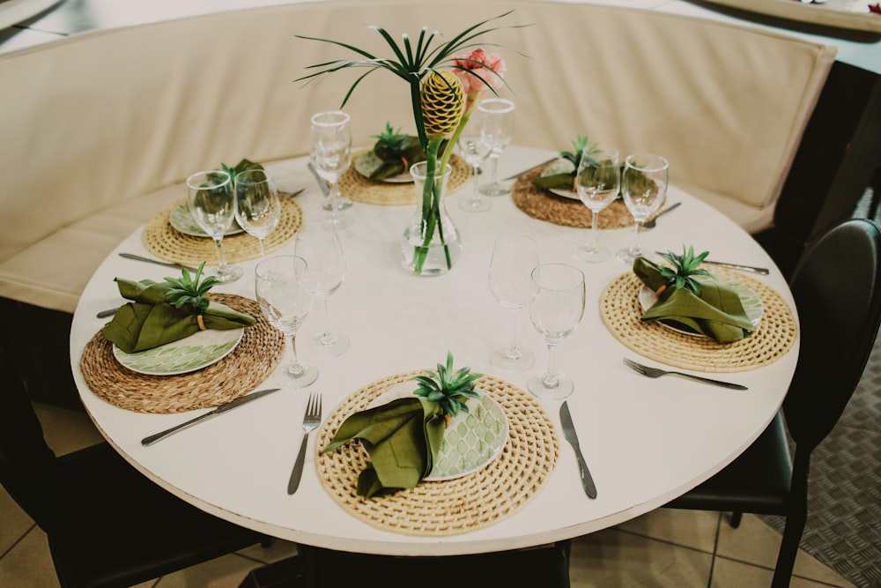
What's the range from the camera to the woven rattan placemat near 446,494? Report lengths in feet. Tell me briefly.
Around 5.2 feet.
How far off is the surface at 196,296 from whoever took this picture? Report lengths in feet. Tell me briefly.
It's 6.2 feet away.
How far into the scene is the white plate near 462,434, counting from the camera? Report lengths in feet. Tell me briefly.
5.5 feet from the camera.
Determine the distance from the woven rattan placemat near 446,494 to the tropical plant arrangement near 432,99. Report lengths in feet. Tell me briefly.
Close to 2.3 feet.
